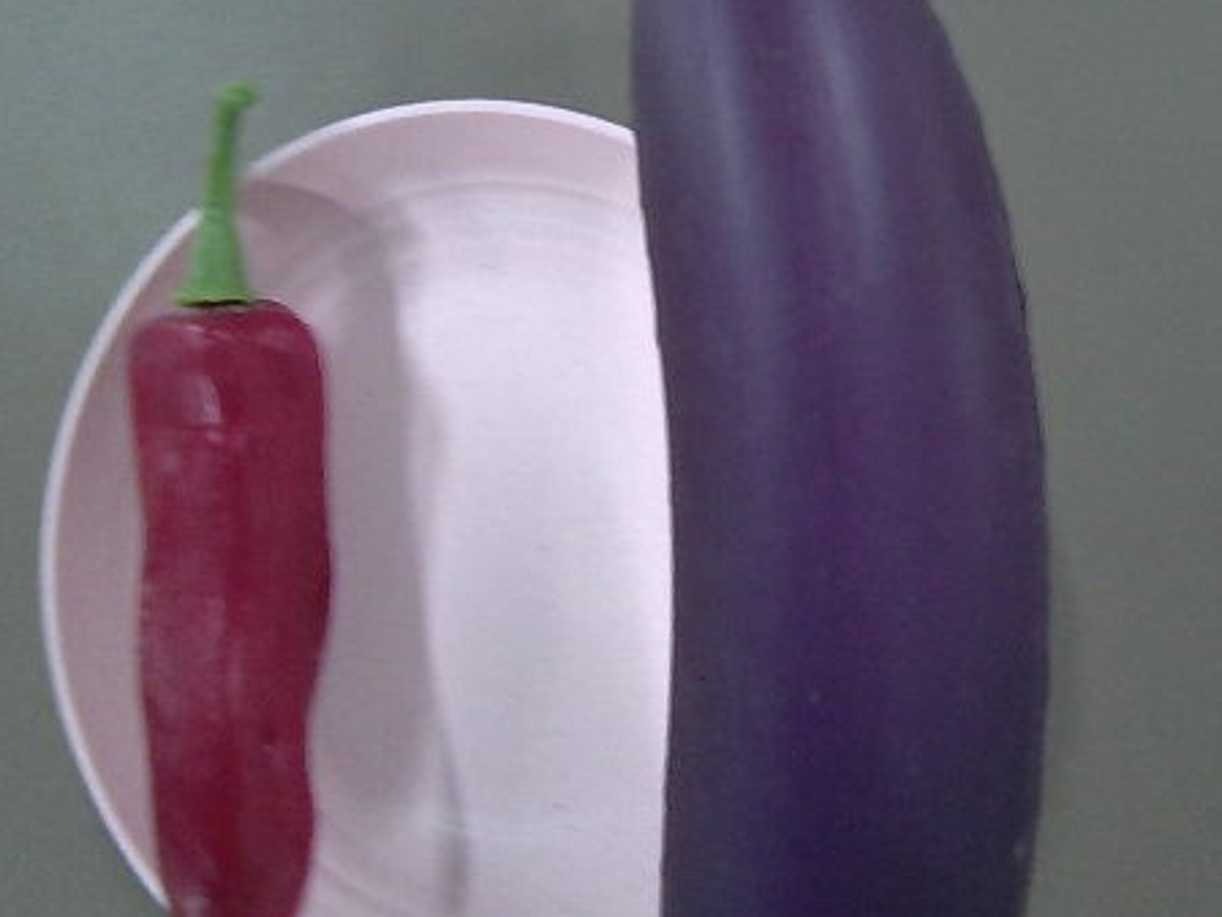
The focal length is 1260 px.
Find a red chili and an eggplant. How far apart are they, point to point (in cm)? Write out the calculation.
Red chili: at (221, 371), depth ≈ 26.4 cm
Eggplant: at (839, 292), depth ≈ 9.6 cm
Offset in the image plane ≈ 11.5 cm
Depth offset = 26.4 − 9.6 = 16.8 cm
Total distance = √(offset in the image plane² + depth offset²) = √(11.5² + 16.8²) = 20.4 cm
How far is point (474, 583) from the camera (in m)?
0.29
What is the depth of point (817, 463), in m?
0.10
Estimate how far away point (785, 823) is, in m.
0.10
